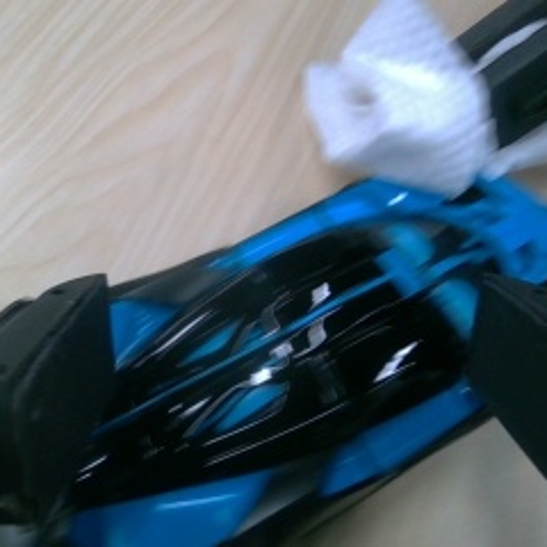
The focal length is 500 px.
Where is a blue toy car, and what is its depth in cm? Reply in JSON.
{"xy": [292, 340], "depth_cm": 9.7}
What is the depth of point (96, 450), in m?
0.081
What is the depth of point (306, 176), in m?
0.162
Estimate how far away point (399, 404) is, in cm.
9.8
